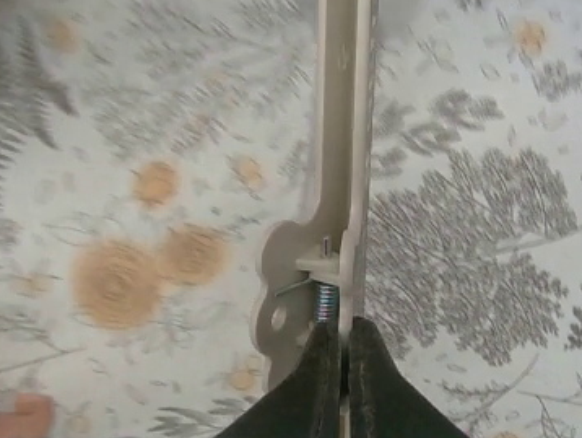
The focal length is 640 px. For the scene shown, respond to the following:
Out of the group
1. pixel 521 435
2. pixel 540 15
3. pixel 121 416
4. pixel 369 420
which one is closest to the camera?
pixel 369 420

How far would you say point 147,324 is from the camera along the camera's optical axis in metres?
0.33

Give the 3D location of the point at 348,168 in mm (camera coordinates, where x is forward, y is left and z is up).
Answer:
(151, -14, 12)

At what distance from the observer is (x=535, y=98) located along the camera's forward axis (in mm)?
293

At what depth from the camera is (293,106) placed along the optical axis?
12.07 inches

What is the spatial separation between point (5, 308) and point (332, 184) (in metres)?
0.25

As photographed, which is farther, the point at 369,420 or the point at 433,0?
the point at 433,0

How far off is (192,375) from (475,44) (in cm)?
21.3

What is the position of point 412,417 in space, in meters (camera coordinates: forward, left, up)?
(0.086, -0.017, -0.028)

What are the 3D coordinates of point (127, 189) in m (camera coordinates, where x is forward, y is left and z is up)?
(0.320, 0.079, 0.014)

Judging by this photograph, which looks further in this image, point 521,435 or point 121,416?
point 121,416

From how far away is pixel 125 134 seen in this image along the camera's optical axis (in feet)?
1.04

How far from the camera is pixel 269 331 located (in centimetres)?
15.1

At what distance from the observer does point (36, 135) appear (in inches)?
12.68

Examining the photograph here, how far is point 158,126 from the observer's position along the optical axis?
31.5cm

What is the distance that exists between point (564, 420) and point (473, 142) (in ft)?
0.49

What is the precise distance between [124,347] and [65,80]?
0.13m

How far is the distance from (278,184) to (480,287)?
0.11 metres

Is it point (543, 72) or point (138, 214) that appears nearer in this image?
point (543, 72)

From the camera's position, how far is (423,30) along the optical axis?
0.970ft

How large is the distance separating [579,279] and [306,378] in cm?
24.1

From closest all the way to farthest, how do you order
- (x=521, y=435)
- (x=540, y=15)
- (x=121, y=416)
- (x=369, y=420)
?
(x=369, y=420) → (x=540, y=15) → (x=521, y=435) → (x=121, y=416)

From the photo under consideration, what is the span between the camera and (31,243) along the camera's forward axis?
32.9 cm
